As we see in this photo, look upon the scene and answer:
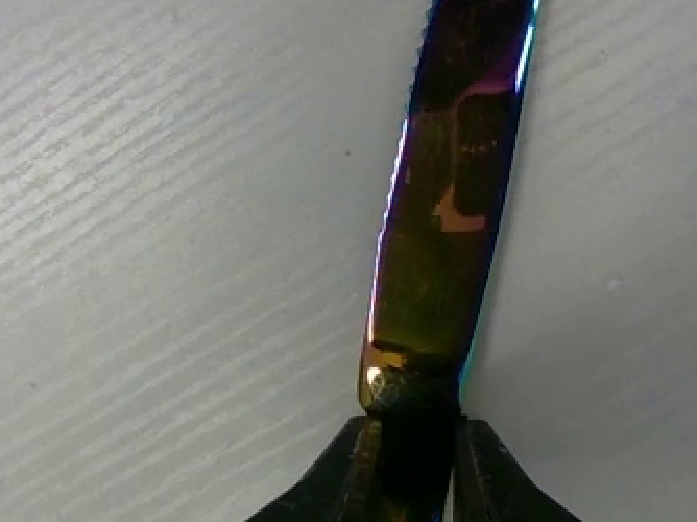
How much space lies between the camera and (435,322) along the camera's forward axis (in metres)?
0.14

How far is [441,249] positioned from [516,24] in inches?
1.50

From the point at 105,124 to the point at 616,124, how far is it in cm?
8.6

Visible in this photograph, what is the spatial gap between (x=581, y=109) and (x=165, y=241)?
7.4 centimetres

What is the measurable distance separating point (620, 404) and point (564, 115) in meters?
0.05

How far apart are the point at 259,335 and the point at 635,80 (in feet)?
0.25

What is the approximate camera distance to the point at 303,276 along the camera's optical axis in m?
0.14

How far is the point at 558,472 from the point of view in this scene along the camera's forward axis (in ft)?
0.47

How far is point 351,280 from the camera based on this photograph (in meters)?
0.14

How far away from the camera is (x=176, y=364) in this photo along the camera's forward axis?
150 mm

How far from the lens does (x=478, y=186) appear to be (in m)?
0.14

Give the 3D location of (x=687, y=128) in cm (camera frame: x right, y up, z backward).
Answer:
(5.6, 2.2, -13.4)

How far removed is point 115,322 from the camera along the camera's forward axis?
150mm

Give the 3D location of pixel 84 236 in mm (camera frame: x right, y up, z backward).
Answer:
(-46, 4, -148)

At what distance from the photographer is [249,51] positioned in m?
0.14

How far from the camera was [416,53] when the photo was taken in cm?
13.7

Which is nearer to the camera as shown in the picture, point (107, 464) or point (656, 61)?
point (656, 61)

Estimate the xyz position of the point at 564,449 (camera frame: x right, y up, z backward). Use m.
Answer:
(0.039, -0.034, -0.144)

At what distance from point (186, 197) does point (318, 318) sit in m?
0.03
